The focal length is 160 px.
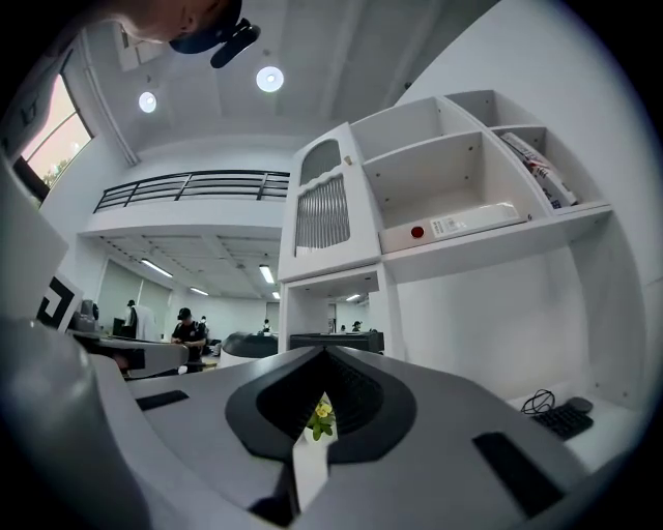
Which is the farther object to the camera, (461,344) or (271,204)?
(271,204)

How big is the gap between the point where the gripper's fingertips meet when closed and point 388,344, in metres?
0.21

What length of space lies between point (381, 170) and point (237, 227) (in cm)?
204.2

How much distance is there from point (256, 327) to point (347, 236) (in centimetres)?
632.4

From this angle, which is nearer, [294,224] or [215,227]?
[294,224]

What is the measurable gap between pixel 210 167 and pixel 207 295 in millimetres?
5040

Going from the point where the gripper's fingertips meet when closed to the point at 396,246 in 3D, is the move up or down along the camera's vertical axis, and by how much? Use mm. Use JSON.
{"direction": "up", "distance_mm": 100}

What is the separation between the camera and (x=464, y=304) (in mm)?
678

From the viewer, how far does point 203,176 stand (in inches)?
87.29

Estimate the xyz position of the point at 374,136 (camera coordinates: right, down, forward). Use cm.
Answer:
(21.2, -60.1, 56.3)

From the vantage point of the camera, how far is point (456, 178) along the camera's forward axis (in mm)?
418

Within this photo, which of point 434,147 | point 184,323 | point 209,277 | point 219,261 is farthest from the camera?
point 209,277

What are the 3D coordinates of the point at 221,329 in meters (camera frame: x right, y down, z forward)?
(-4.089, 2.321, 5.162)

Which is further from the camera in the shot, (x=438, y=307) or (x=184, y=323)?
(x=184, y=323)

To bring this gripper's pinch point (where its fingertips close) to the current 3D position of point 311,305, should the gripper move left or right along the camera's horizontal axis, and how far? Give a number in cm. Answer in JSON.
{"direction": "left", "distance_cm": 4.6}

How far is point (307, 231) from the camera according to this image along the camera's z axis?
1.458ft

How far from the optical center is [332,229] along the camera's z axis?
0.40m

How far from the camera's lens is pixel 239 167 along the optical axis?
2.58m

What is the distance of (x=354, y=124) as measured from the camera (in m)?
0.53

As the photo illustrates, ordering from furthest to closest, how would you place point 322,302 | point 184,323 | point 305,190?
point 184,323, point 322,302, point 305,190

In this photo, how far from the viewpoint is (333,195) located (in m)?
0.43

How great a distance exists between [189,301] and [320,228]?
286.95 inches

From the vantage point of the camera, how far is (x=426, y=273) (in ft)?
1.24

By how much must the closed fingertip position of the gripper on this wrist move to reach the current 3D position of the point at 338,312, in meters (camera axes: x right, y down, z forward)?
(0.394, 1.451, 5.304)

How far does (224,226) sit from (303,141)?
8.992 ft

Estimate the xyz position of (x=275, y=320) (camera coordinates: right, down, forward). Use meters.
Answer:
(-1.982, 1.933, 5.643)

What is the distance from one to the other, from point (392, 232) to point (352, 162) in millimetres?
283
